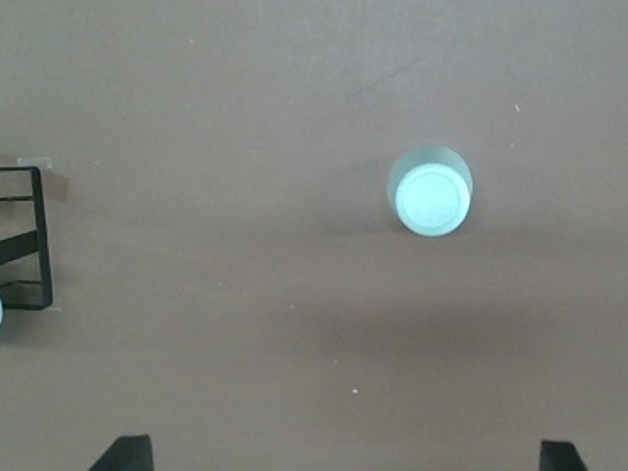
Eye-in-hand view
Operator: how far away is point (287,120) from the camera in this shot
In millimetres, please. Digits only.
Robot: 580
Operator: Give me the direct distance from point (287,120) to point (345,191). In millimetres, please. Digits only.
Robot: 80
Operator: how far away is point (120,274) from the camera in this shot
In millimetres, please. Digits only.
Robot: 631
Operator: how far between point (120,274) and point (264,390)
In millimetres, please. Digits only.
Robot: 172
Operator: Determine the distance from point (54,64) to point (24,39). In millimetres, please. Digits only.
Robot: 34
